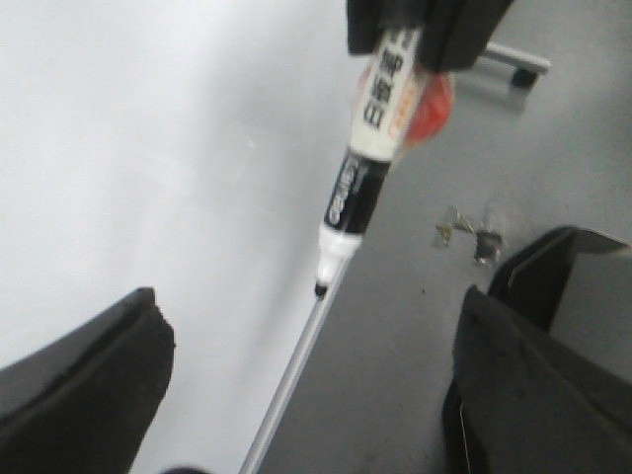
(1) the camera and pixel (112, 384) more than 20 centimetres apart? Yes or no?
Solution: No
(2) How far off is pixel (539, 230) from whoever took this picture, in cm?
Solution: 102.9
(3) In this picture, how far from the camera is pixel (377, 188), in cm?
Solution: 14.5
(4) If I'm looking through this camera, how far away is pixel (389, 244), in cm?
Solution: 106.2
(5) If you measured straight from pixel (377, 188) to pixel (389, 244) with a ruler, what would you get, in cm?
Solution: 93.0
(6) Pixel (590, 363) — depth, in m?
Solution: 0.082
